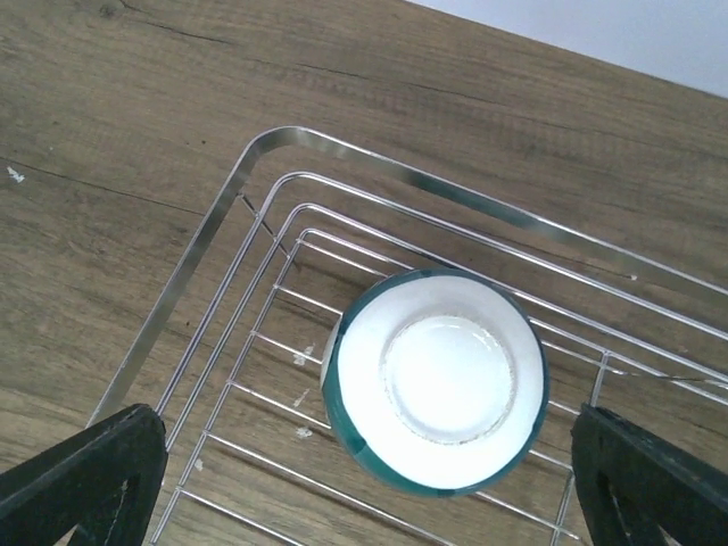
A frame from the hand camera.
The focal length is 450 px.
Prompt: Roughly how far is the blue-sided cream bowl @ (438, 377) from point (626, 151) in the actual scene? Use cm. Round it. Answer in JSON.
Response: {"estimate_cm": 25}

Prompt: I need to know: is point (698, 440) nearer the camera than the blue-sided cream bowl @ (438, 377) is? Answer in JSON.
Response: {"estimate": false}

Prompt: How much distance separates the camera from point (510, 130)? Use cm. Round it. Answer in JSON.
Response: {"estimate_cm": 32}

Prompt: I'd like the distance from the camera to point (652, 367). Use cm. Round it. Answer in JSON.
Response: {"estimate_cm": 28}

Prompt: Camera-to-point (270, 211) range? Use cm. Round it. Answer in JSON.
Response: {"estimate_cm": 30}

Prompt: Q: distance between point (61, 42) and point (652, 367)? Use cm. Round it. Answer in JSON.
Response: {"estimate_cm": 47}

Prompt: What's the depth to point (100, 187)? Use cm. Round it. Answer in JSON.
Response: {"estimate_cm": 30}

